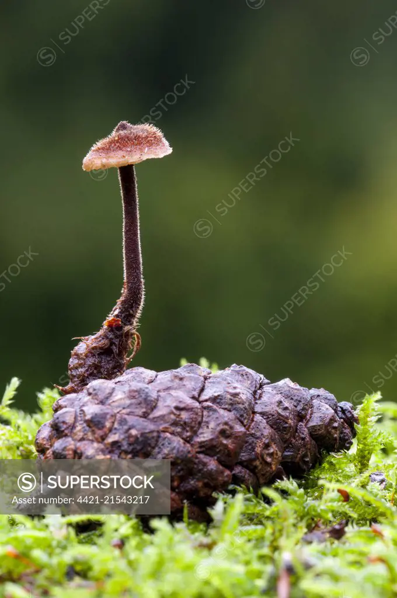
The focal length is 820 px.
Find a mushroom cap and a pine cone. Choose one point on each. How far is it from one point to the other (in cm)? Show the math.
Mushroom cap: pixel (126, 147), depth ≈ 14.9 cm
Pine cone: pixel (201, 428), depth ≈ 13.0 cm
Gap across the image ≈ 5.0 cm
Depth gap = 14.9 − 13.0 = 1.9 cm
Distance = √(gap across the image² + depth gap²) = √(5.0² + 1.9²) = 5.3 cm
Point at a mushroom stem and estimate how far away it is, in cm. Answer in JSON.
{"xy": [130, 250], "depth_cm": 15.7}
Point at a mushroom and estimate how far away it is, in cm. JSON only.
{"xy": [129, 302], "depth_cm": 15.9}
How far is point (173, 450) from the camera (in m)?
0.127
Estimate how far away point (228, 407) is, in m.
0.133
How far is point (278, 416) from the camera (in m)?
0.137
